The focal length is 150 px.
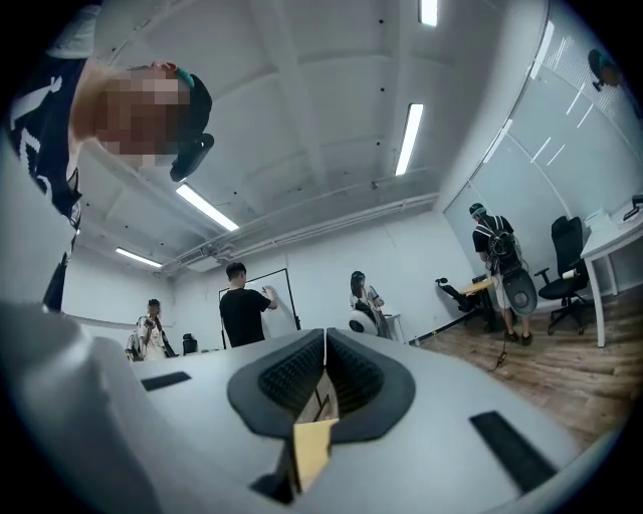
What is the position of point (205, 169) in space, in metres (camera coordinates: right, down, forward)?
(-2.184, -1.578, 2.145)

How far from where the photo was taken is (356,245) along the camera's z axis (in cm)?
341.1

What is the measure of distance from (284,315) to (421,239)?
10.644ft

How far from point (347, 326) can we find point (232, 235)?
3.34 m

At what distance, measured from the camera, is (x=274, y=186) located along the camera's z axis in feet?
10.04

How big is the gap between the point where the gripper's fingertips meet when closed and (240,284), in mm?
1537

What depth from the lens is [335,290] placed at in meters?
3.17

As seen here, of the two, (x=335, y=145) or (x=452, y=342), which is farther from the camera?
(x=335, y=145)

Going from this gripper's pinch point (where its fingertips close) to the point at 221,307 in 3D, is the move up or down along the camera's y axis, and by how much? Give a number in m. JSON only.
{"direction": "down", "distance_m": 0.451}

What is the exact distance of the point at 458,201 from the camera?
2.43m

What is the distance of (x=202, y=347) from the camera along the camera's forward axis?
125.29 inches

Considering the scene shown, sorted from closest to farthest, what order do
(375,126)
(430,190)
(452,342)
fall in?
(452,342)
(375,126)
(430,190)

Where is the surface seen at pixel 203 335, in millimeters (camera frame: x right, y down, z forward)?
(-3404, 2276, 3304)

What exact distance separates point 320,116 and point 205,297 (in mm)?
5183

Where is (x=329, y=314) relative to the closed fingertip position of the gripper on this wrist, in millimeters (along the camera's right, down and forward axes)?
(99, 1188, 2921)

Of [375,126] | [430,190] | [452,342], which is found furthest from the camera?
[430,190]

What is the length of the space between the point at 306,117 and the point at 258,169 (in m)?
1.29

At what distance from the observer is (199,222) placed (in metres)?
2.89

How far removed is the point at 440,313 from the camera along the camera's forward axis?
258.6 cm

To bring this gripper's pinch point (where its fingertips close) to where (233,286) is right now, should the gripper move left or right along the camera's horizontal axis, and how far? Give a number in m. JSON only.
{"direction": "left", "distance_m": 0.891}

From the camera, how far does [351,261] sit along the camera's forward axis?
3.31 m

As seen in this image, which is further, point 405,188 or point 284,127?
point 405,188

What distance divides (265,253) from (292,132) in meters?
2.79

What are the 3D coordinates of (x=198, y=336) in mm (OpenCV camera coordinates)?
(-3628, 2359, 3311)

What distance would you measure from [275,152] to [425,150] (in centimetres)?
315.7

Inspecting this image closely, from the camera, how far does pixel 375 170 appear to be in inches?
129.78
